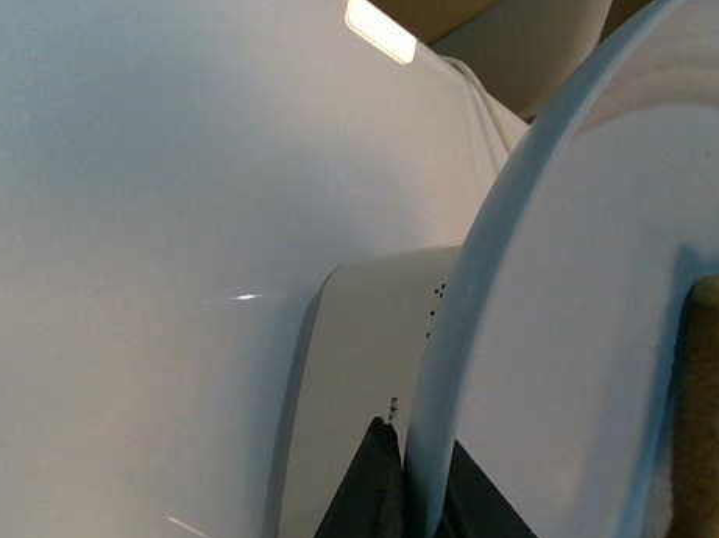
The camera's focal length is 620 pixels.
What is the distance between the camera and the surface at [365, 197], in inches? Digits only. 21.1
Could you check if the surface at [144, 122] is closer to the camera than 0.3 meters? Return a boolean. false
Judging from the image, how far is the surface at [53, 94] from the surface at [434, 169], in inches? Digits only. 13.3
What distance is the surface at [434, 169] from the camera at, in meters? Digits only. 0.598
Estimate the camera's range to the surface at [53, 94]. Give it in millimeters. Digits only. 381
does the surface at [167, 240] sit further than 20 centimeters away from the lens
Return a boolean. true
